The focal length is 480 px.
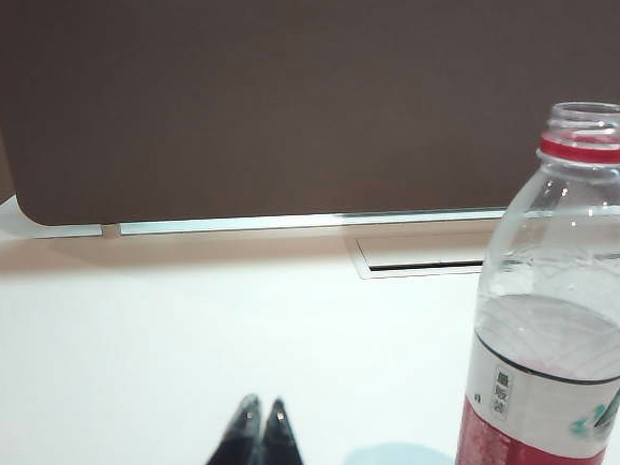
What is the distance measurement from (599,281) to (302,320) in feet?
1.003

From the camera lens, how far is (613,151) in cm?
17.0

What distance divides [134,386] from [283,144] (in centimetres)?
33.1

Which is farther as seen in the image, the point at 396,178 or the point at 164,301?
the point at 396,178

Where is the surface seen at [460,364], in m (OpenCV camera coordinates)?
(0.122, 0.107, 0.396)

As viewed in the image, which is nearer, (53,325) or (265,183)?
(53,325)

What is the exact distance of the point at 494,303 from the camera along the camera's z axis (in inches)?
8.03

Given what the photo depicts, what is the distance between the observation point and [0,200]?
0.781 metres

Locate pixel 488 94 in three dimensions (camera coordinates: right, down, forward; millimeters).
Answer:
(217, -167, 589)

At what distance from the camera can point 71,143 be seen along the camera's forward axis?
1.887 feet

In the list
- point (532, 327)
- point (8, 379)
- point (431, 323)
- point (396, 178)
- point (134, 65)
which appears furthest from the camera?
point (396, 178)

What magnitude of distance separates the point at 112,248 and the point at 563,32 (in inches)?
23.57

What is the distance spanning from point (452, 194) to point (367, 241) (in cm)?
13.5

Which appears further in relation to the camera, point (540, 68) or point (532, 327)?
point (540, 68)

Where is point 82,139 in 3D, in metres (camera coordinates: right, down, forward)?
(-0.267, -0.109, 0.574)

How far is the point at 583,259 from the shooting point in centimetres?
18.2

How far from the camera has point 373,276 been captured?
0.534m

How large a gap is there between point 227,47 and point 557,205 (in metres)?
0.446

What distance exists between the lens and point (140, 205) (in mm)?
618

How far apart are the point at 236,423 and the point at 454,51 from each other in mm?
462

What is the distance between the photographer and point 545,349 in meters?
0.190

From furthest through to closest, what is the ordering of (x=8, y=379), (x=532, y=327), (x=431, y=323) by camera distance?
(x=431, y=323)
(x=8, y=379)
(x=532, y=327)

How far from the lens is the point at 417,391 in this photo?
1.209 ft
